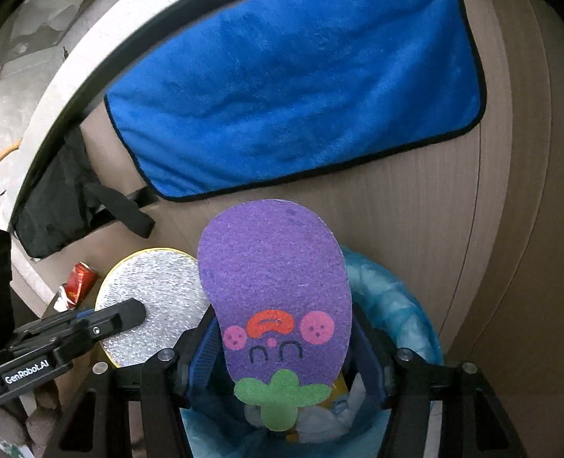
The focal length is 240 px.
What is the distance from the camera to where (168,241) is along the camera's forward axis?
0.31 metres

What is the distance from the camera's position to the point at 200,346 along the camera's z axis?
7.8cm

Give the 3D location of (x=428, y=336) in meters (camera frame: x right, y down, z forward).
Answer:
(0.106, 0.075, 0.135)

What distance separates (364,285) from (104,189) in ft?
1.02

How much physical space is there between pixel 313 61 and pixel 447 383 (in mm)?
206

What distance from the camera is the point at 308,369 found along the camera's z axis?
84mm

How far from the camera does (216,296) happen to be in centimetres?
9.9

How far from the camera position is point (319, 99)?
0.543 feet

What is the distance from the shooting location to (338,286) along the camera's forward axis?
0.10m

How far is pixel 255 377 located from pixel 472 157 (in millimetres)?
257

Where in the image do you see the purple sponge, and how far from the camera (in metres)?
[273, 285], 0.097 metres

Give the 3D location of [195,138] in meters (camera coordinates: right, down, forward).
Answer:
(-0.079, -0.084, 0.197)

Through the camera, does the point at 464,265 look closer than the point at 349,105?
No

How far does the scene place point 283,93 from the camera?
16.7 centimetres

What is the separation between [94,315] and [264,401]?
11.2 centimetres

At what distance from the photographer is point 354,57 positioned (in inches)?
5.49

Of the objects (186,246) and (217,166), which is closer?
(217,166)

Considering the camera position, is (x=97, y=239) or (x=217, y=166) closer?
(x=217, y=166)
